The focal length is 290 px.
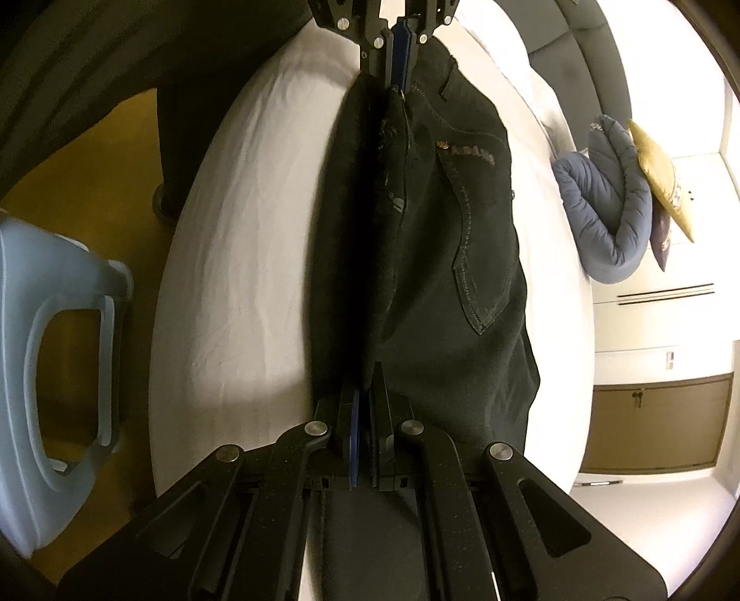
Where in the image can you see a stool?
(56,361)

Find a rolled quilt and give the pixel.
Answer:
(606,204)

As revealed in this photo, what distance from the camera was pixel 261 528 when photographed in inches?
1.71

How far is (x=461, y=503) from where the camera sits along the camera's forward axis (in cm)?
5.1

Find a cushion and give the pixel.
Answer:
(662, 176)

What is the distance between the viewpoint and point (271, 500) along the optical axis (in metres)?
0.053

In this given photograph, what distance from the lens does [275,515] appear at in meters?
0.048
